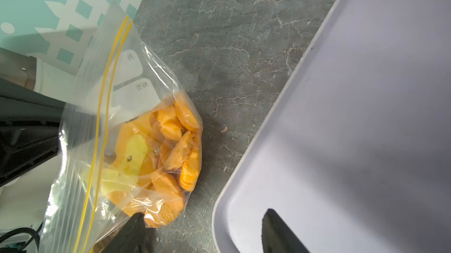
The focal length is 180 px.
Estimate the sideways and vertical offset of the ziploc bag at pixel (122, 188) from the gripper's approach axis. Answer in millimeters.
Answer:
Left by 64 mm, down by 23 mm.
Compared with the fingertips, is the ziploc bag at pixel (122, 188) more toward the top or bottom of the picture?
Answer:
Top.
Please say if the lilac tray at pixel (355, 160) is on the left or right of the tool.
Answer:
Right.
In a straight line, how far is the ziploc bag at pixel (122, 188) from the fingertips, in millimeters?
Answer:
83 mm.
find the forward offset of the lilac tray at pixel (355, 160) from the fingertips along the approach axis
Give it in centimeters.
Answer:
4 cm.
